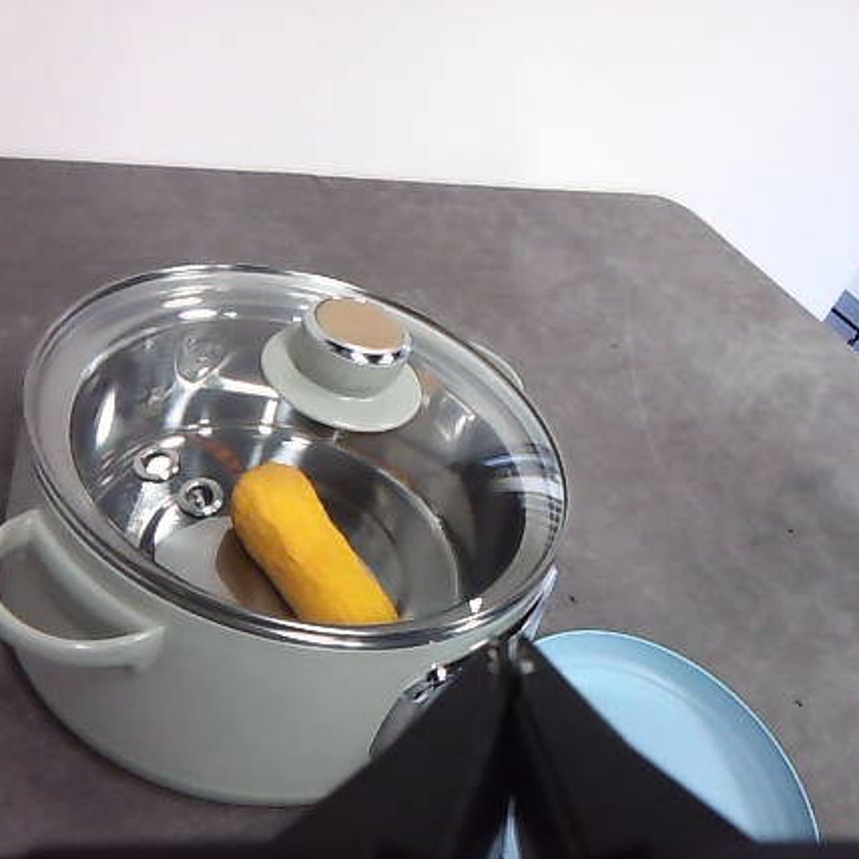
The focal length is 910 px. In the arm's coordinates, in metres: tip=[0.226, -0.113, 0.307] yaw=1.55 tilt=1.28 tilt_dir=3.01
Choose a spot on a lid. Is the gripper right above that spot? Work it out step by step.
Lid: pixel (187, 376)
Where the gripper would land: below the image
Gap right in the image ≈ -0.102 m
Gap up in the image ≈ 0.296 m
Image right, in the arm's axes = (cos(yaw), sin(yaw)) = (cos(1.55), sin(1.55)) = (0.021, 1.000)
Image up, in the arm's axes = (-sin(yaw), cos(yaw)) = (-1.000, 0.021)
Move = gap right × image right + gap up × image up = -0.102 × (0.021, 1.000) + 0.296 × (-1.000, 0.021) = (-0.298, -0.096) m
Goal = tip + move = (0.226, -0.113) + (-0.298, -0.096) = (-0.072, -0.209) m
Distance to move = √((-0.298)² + (-0.096)²) = 0.313 m
Lined up (within 0.02 m)? 0.313 ≥ 0.02, so no
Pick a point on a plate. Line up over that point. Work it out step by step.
Plate: pixel (665, 703)
Where the gripper would land: below the image
Gap right in the image ≈ 0.203 m
Gap up in the image ≈ 0.257 m
Image right, in the arm's axes = (cos(yaw), sin(yaw)) = (cos(1.55), sin(1.55)) = (0.021, 1.000)
Image up, in the arm's axes = (-sin(yaw), cos(yaw)) = (-1.000, 0.021)
Move = gap right × image right + gap up × image up = 0.203 × (0.021, 1.000) + 0.257 × (-1.000, 0.021) = (-0.253, 0.208) m
Goal = tip + move = (0.226, -0.113) + (-0.253, 0.208) = (-0.027, 0.095) m
Distance to move = √((-0.253)² + 0.208²) = 0.328 m
Already lined up (within 0.02 m)? 0.328 ≥ 0.02, so no
